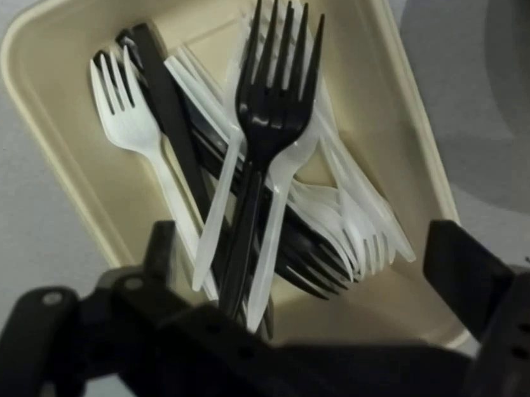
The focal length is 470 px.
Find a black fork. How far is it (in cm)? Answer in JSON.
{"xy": [272, 107], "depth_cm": 20.3}
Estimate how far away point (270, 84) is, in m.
0.204
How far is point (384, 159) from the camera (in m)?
0.222
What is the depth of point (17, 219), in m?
0.268
